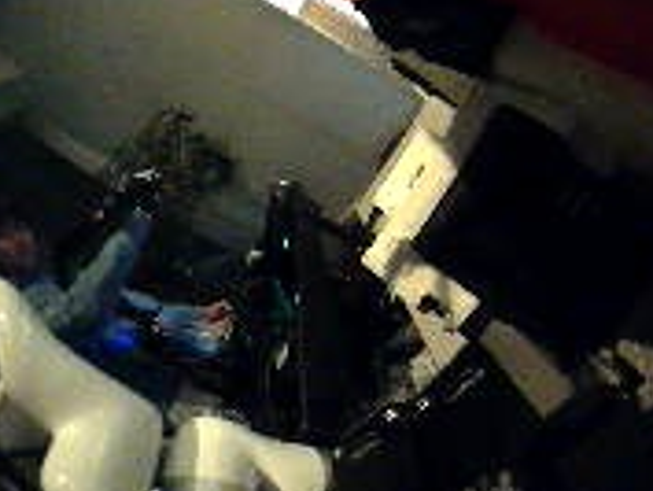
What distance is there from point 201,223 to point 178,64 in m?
1.310

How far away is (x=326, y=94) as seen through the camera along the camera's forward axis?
160.3cm

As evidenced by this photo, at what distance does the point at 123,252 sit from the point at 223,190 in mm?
1462

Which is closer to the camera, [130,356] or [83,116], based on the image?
[130,356]

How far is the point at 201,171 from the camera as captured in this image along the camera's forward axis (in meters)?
1.990

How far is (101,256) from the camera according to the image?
27.89 inches

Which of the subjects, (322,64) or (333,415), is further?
(322,64)

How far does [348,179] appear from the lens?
2.056m

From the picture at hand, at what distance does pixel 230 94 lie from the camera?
159.8 cm

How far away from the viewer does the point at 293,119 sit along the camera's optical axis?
1.729m

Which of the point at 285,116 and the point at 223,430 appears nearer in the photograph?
the point at 223,430

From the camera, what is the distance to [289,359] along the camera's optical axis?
581mm

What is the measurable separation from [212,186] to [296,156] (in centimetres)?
72.8

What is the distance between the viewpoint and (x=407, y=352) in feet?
3.315

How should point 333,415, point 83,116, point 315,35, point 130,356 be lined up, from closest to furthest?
1. point 333,415
2. point 130,356
3. point 315,35
4. point 83,116

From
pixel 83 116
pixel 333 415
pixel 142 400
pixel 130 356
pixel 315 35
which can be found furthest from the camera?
pixel 83 116

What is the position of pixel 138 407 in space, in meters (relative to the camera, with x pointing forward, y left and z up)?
(0.226, 0.179, -0.166)

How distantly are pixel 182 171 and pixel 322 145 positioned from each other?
110.3 cm

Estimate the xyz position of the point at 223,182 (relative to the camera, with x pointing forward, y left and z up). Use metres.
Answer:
(2.071, 0.805, 0.463)

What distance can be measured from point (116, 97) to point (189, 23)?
2.712 ft

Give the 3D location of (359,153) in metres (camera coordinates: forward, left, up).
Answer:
(1.902, -0.236, 0.646)

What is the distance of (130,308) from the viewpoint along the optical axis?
67.6 centimetres

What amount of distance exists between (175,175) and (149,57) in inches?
35.35
